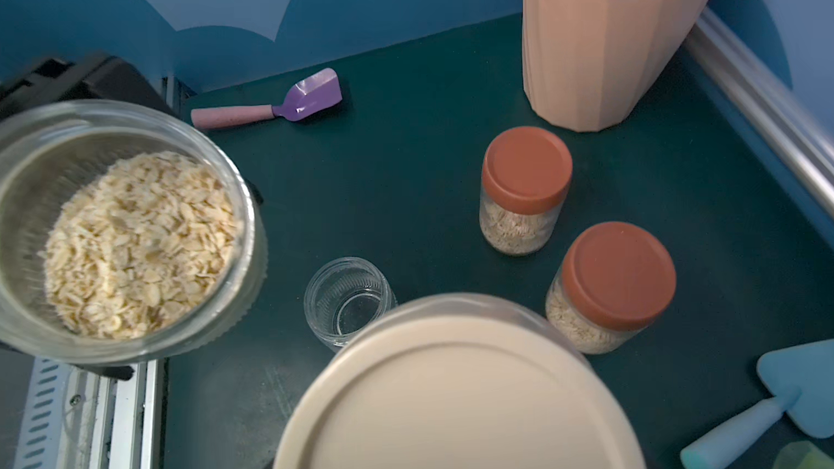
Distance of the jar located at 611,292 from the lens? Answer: Approx. 11.2in
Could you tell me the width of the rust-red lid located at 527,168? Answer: Approx. 3.1in
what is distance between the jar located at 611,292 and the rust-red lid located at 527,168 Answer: Approx. 5.0in
